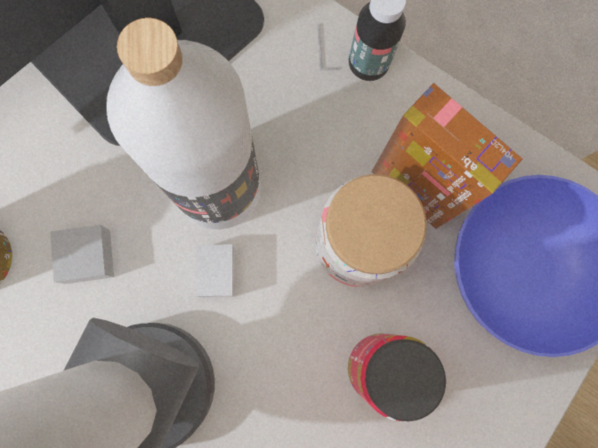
How far from the camera would you say the bottle at (185, 124) is? -> 0.336 m
Of the bowl at (545, 266) and point (567, 29), which is a longer way from the camera? -> point (567, 29)
What is the depth value of the jar at (397, 376)? -> 0.449 m
I'd like to know which is nearer the camera: point (522, 340) or point (378, 389). -> point (378, 389)
How far away from the viewer does the block at (81, 254) sit? -> 0.555 m
does point (81, 134) sit further than 0.98 m away from the lens -> no
